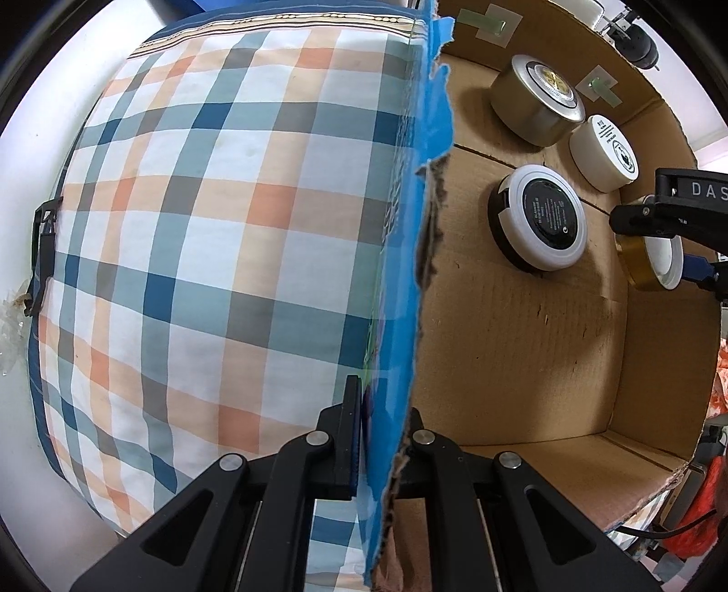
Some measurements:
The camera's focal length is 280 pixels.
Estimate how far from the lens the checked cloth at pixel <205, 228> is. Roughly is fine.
16 centimetres
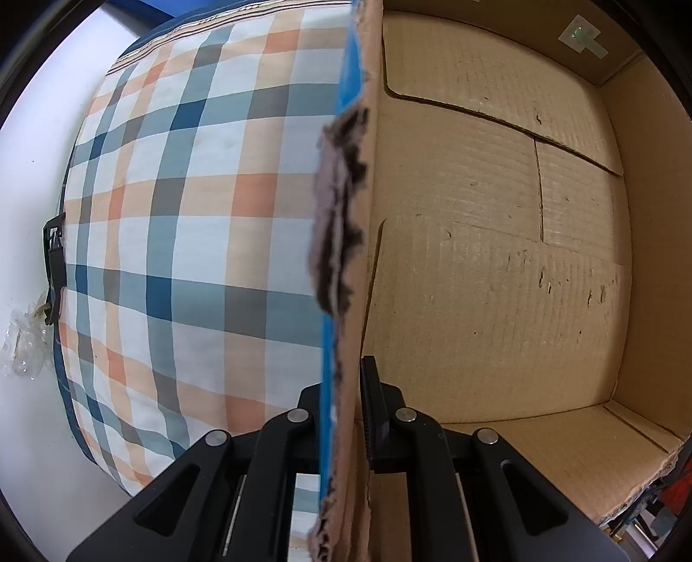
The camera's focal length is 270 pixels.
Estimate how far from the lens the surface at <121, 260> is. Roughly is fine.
16 centimetres
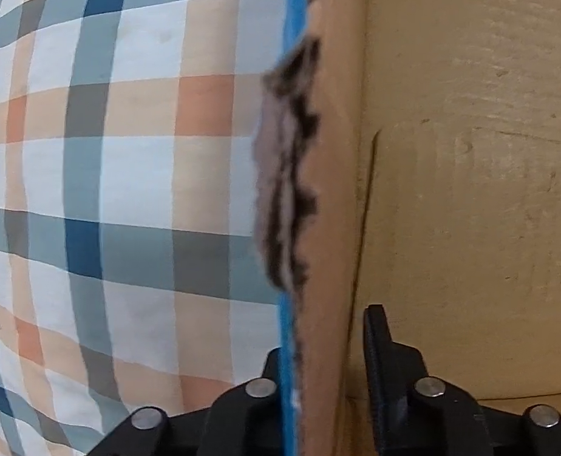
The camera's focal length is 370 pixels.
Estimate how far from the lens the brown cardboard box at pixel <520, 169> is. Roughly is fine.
13 centimetres
